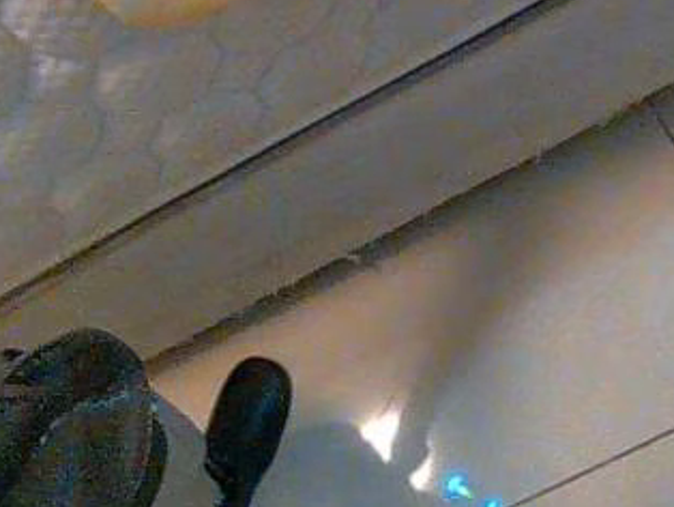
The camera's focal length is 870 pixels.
The distance from the surface at <179, 160> to the surface at <239, 392> is 31.5 centimetres.
In this image, the depth of the surface at <114, 147> is roughly 43.8 centimetres.
Along the camera's viewing axis, the surface at <179, 160> is 47.5 centimetres out.
Taking depth into account, the surface at <114, 147> and the surface at <292, 172> are 13.5 centimetres apart.
Of the surface at <668, 160> and the surface at <292, 172>, the one in front from the camera's view is the surface at <292, 172>.
The surface at <239, 392> appears at a camera distance of 74.1 centimetres.
Depth-wise, of the surface at <39, 385> and the surface at <297, 493>, the nearer is the surface at <39, 385>.
